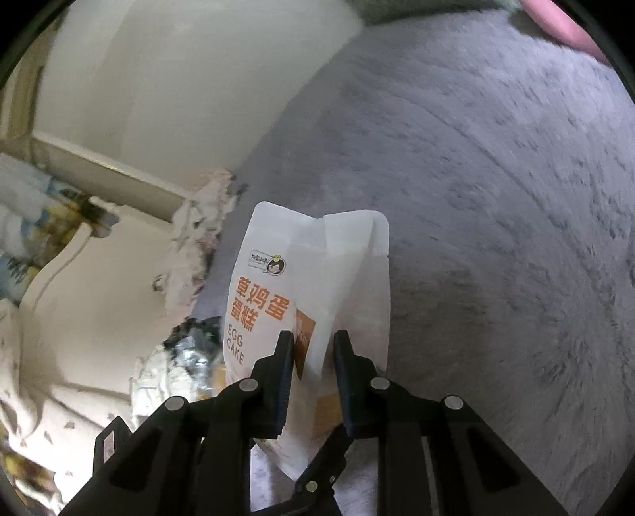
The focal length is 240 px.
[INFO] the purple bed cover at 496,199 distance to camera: 141mm
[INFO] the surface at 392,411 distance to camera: 61mm
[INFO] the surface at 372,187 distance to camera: 258mm
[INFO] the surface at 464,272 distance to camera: 152mm
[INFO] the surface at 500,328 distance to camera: 119mm
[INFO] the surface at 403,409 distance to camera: 62mm
